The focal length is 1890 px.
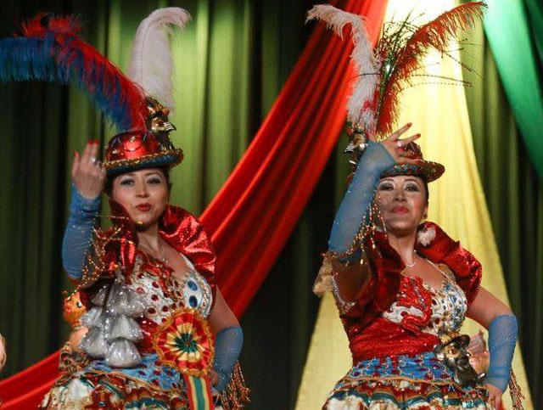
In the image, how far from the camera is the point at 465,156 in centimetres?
822

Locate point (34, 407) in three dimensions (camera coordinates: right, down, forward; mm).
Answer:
(-981, 836, 7838)

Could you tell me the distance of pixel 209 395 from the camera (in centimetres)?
553

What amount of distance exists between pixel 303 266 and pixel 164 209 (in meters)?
2.22

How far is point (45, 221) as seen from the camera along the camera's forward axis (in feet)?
28.5

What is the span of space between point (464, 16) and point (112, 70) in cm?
123

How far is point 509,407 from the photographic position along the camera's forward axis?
793 cm

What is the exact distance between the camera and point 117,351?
5386 mm

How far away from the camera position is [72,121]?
8.70m

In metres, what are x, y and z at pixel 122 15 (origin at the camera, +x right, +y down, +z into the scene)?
(-0.69, -0.88, 8.77)

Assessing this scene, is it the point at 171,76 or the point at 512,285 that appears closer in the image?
the point at 171,76

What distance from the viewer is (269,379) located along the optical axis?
8.26 metres

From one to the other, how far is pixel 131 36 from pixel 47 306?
130cm

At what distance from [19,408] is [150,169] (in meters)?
2.25

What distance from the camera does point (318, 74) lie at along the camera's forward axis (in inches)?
320

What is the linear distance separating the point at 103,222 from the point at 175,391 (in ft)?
10.4

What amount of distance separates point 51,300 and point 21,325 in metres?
0.19

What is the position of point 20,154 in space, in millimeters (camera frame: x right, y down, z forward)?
(-1170, -234, 8838)

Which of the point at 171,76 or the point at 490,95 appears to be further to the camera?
the point at 490,95

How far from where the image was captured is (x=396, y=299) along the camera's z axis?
5849mm

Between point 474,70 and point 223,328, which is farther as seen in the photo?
point 474,70
